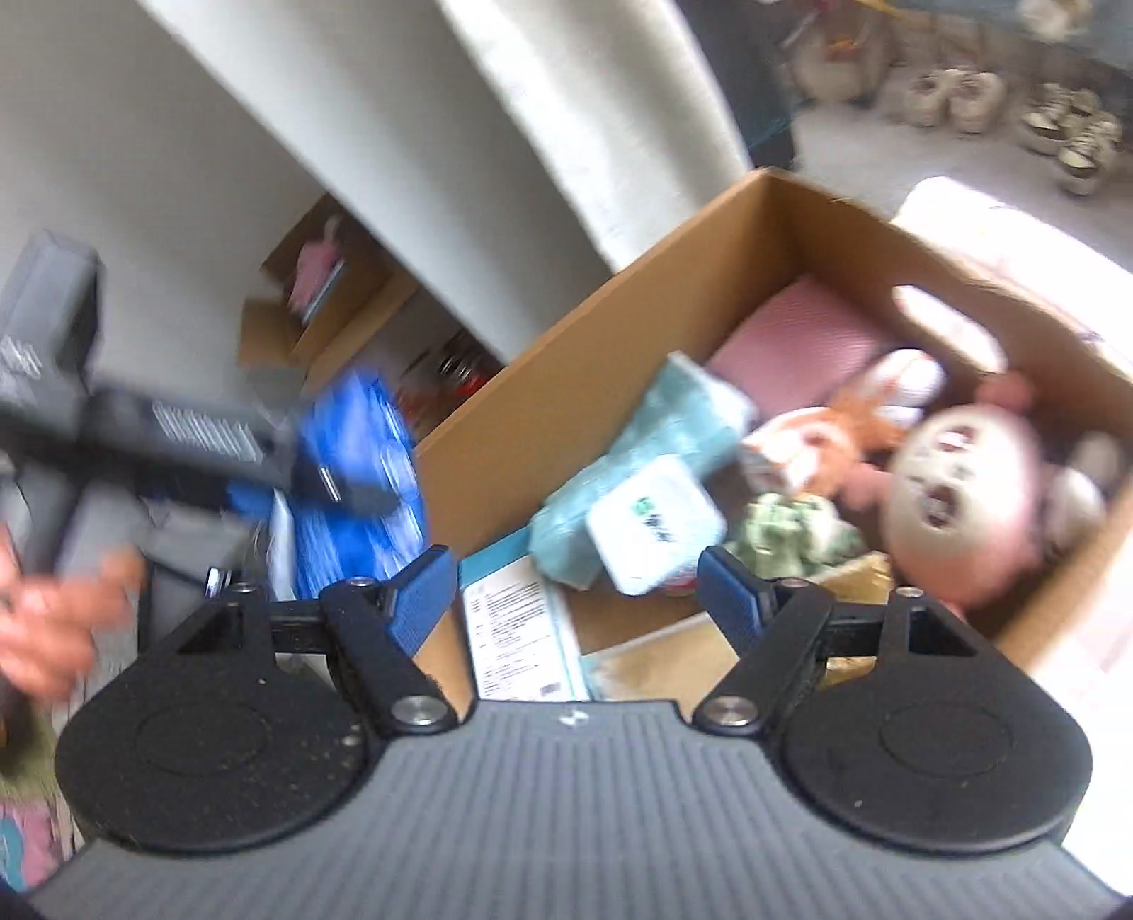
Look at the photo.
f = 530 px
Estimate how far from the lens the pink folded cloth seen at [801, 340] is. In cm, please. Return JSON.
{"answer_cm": 32.0}
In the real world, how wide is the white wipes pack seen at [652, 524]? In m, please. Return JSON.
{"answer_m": 0.067}
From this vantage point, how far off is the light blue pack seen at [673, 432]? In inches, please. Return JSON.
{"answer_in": 12.7}
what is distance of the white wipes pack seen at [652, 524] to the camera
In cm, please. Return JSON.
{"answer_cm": 28.3}
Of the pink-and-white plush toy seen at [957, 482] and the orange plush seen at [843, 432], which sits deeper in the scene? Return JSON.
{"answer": "orange plush"}
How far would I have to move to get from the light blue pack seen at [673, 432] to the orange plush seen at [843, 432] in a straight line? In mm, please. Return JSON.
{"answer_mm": 104}
